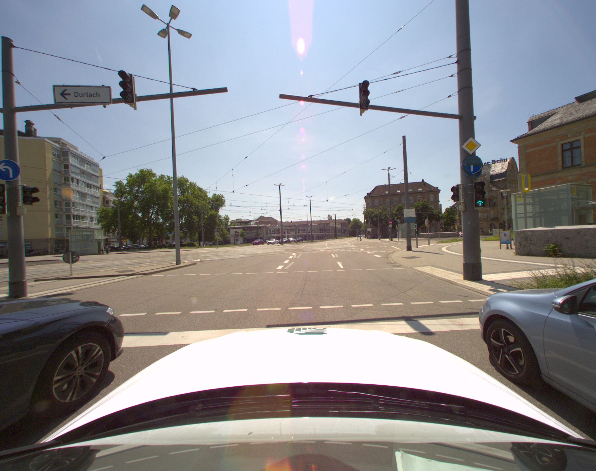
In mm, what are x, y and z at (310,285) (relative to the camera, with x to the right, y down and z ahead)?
(407, 1578, 7648)

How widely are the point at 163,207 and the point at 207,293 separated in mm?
60292

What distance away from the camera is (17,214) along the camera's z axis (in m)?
47.5

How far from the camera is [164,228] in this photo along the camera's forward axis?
65.3 meters

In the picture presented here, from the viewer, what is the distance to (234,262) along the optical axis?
52.5 feet

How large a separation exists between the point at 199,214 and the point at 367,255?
5875 cm

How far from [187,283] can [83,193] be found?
68.4 metres

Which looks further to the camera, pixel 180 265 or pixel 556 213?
pixel 556 213

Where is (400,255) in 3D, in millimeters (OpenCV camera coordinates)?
(7539, 1478, 17432)

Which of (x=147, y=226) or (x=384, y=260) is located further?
(x=147, y=226)

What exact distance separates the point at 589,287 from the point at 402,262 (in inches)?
490

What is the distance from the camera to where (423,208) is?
2874 inches

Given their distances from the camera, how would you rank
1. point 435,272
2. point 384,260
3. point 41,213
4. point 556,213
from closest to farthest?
point 435,272 → point 384,260 → point 556,213 → point 41,213

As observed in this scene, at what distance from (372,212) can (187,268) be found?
7287cm

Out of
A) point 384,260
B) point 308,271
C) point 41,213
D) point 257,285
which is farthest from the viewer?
point 41,213

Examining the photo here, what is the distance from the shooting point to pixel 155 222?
2360 inches

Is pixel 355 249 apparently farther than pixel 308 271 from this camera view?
Yes

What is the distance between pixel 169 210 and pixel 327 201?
1856 inches

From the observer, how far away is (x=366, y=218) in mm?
79343

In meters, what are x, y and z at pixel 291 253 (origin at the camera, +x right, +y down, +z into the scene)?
(-0.60, 1.69, 22.85)

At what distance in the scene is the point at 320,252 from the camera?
74.4 feet

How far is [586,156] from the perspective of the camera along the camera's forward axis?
69.5 ft

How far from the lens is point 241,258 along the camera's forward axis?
18.8 meters
